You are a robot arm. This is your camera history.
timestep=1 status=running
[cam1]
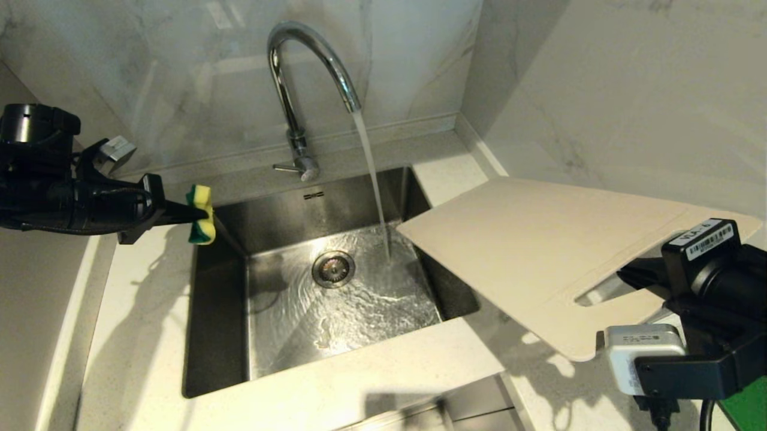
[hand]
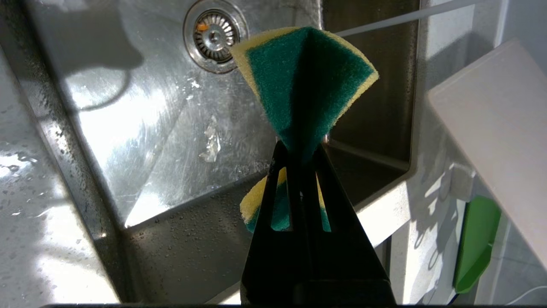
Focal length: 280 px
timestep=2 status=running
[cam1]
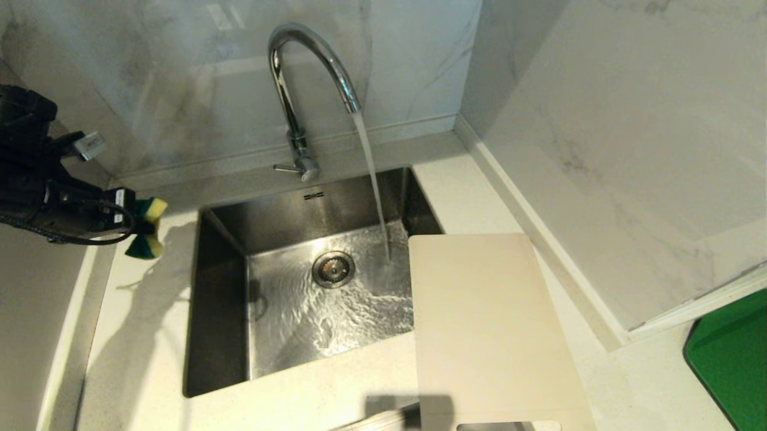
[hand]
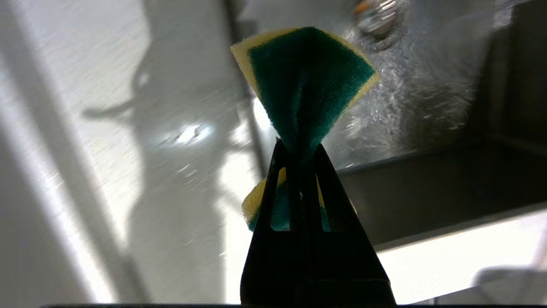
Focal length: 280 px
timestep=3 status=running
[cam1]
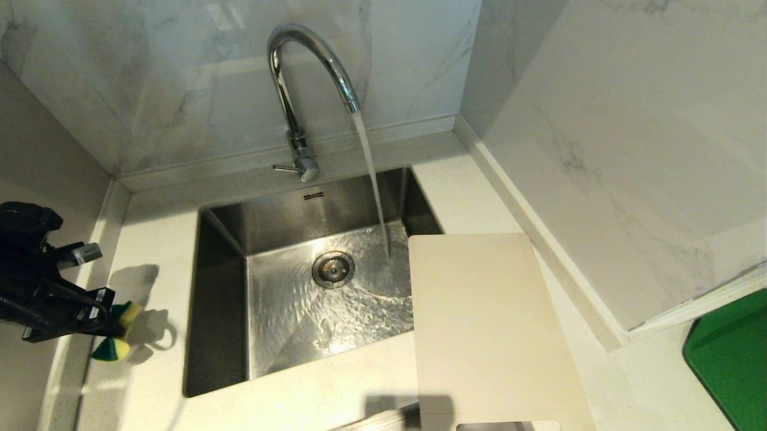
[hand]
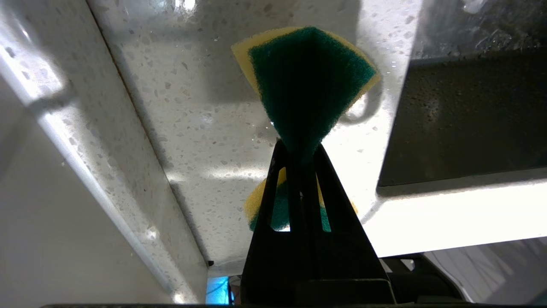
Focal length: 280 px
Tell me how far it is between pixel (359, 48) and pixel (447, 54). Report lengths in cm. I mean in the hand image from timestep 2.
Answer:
17.6
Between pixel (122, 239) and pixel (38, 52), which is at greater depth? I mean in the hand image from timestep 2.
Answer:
pixel (122, 239)
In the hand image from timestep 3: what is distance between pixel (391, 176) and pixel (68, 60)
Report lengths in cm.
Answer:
24.0
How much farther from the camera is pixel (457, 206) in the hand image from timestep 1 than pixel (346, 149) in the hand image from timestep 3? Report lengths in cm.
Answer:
51.1
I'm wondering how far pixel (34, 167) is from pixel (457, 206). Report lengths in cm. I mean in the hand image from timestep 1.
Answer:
81.1
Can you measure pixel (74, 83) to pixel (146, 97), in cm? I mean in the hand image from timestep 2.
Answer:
5.1
